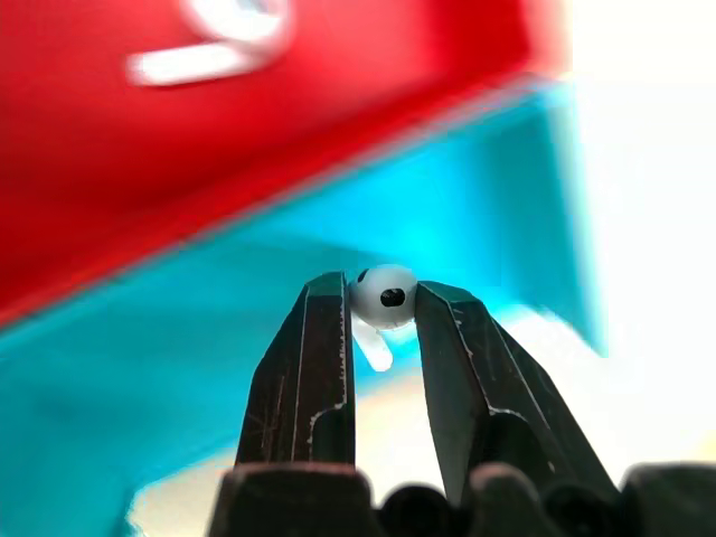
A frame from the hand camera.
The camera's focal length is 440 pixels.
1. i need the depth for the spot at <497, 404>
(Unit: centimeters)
6.1 centimeters
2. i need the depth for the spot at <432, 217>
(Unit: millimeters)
118 millimeters
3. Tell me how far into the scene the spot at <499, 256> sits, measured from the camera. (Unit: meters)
0.127 meters
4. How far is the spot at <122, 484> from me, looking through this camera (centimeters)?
13.3 centimeters
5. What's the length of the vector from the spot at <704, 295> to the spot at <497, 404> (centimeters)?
14.3 centimeters
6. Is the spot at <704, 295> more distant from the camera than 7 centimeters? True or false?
true
